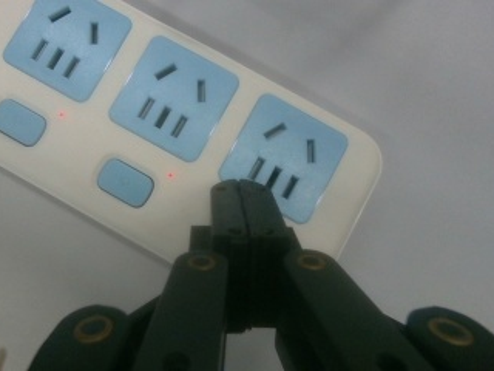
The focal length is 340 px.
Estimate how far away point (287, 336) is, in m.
0.072
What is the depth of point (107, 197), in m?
0.112
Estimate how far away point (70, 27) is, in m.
0.116
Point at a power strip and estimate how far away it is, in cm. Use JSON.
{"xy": [87, 96], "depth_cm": 11.4}
